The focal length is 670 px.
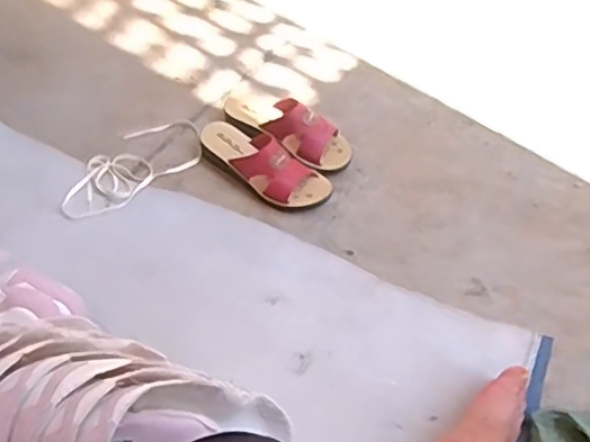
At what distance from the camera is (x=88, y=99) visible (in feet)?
3.829

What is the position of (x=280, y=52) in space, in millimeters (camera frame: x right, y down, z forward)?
(-28, -309, 1240)

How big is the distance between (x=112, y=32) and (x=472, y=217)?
728mm

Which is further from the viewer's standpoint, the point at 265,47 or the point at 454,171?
the point at 265,47

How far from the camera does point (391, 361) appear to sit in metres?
0.910

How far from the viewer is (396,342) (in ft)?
3.031

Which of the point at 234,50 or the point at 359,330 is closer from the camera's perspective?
the point at 359,330

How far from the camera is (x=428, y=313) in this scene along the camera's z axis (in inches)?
37.63

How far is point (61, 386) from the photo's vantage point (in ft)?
1.870

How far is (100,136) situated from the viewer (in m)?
1.129

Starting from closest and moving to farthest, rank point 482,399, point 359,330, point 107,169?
point 482,399
point 359,330
point 107,169

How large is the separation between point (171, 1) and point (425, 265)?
716 mm

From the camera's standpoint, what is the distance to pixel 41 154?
1.013 m

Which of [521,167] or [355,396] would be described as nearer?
[355,396]

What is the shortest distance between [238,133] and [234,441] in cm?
65.6

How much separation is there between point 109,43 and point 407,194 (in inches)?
23.86

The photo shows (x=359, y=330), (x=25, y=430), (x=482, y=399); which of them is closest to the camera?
(x=25, y=430)

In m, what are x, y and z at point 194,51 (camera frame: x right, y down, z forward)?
(-0.185, -0.310, 1.218)

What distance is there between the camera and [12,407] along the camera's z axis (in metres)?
0.570

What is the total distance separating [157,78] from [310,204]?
0.380 m

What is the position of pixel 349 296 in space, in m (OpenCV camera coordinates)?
(0.075, 0.106, 0.956)

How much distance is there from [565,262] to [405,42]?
109.6cm

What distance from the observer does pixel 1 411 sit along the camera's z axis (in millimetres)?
571
